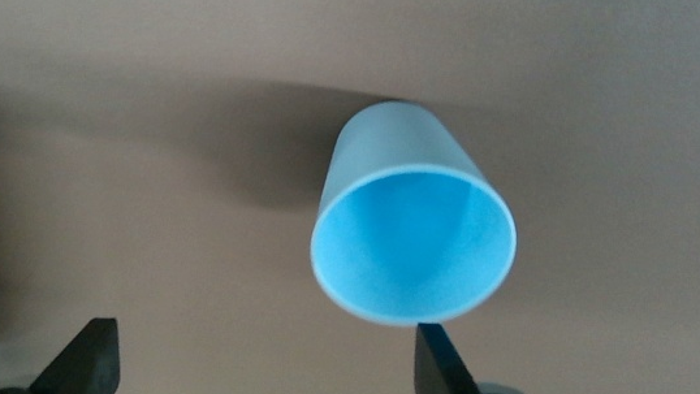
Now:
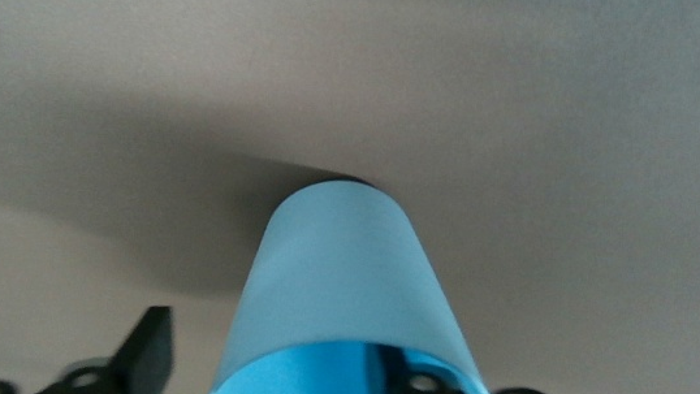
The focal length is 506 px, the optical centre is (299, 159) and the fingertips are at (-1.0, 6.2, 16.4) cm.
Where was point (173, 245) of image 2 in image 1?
[266, 166]
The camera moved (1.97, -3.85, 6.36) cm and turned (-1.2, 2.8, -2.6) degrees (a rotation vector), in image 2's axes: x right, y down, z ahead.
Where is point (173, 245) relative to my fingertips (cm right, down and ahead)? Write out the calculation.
Match in image 1: (266, 166)
Lens distortion: small
With the camera's turn undone = (266, 166) rotated by (1.2, -2.8, 2.6) degrees = (241, 153)
Disparity in y = 153 - 245 = -92 px
Pixels from centre = 153 - 159 = -6 px
Depth = (focal length * move down - pixels from centre * move ahead) / disparity = (506 * (-3.85) - (-6) * 6.36) / (-92) = (-1948.1 - (-38.16)) / (-92) = -1909.94 / (-92) = 20.8 cm
Right of the camera = (x - centre x) * depth / focal length = (173 - 299) * 20.8 / 506 = -5.2 cm
Down from the camera = (y - centre y) * depth / focal length = (245 - 159) * 20.8 / 506 = 3.5 cm
Offset = (right, down, depth) - fingertips = (-5.2, 3.5, 20.8) - (-1.0, 6.2, 16.4) = (-4.2, -2.7, 4.4) cm
Would the fingertips close on that exact spot? no
